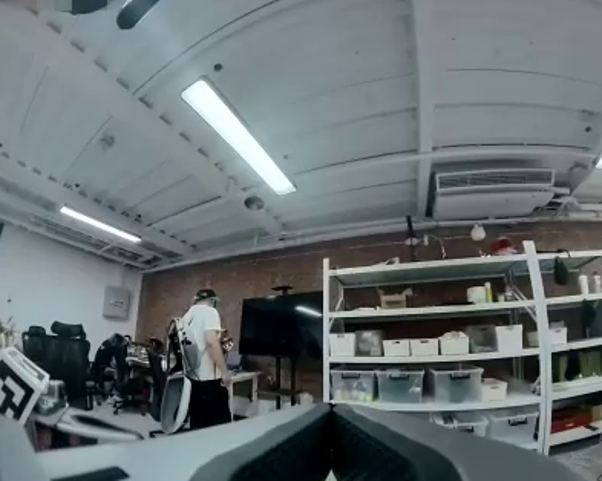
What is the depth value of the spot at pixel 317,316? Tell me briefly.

231 centimeters from the camera.

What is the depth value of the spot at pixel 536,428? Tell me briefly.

89 centimeters from the camera.

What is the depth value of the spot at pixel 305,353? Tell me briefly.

221 centimeters from the camera.

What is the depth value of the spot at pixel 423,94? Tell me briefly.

133 centimeters from the camera.

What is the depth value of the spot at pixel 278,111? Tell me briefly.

182 centimeters from the camera.

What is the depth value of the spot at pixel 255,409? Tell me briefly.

245 centimeters from the camera.

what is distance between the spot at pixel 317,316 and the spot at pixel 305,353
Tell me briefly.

Roughly 41 centimeters in a straight line.

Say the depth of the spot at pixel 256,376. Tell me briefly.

Looks like 264 centimeters.

